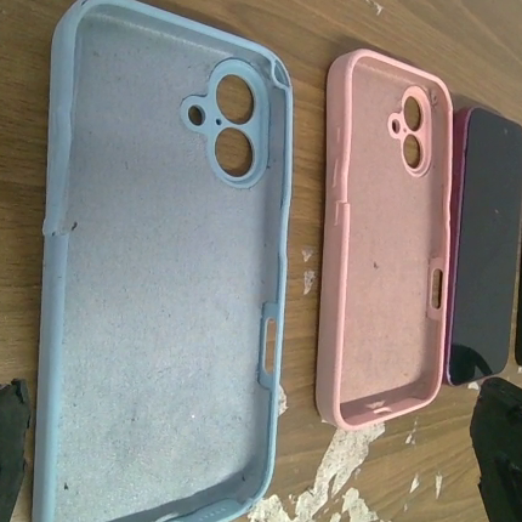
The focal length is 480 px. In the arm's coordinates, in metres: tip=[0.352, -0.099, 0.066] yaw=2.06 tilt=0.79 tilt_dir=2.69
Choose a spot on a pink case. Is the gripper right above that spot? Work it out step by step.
Pink case: pixel (383, 317)
Going straight down, the gripper lands at: (133, 360)
Gap right in the image ≈ 0.118 m
Gap up in the image ≈ -0.002 m
Image right, in the arm's axes = (cos(yaw), sin(yaw)) = (cos(2.06), sin(2.06)) = (-0.470, 0.883)
Image up, in the arm's axes = (-sin(yaw), cos(yaw)) = (-0.883, -0.470)
Move = gap right · image right + gap up · image up = 0.118 · (-0.470, 0.883) + (-0.002) · (-0.883, -0.470) = (-0.054, 0.105) m
New position = tip + move = (0.352, -0.099) + (-0.054, 0.105) = (0.298, 0.006) m
Length of the move = √((-0.054)² + 0.105²) = 0.118 m
Lined up (within 0.02 m)? 0.118 ≥ 0.02, so no
